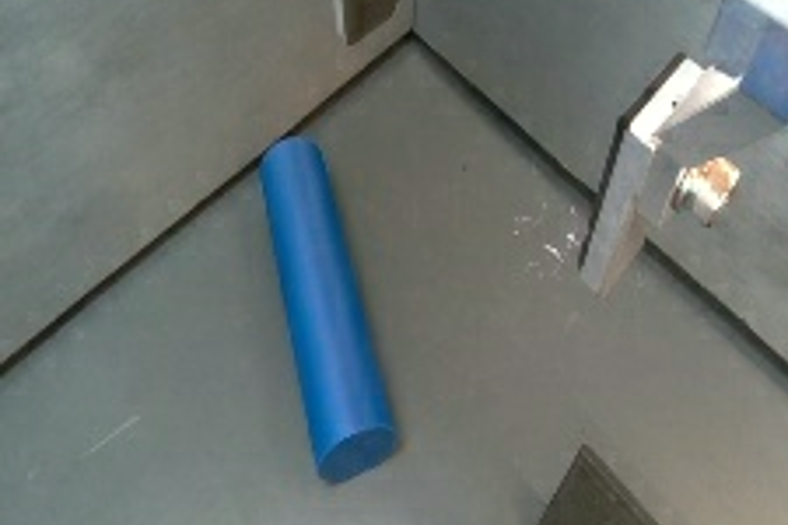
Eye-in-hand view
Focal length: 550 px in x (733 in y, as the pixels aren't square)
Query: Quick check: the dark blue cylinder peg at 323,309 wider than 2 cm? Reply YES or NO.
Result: YES
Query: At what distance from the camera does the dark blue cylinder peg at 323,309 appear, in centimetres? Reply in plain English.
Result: Roughly 27.9 cm from the viewpoint.
